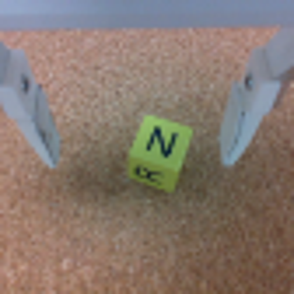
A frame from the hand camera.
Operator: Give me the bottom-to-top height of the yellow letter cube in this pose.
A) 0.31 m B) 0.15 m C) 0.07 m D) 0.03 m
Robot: D) 0.03 m
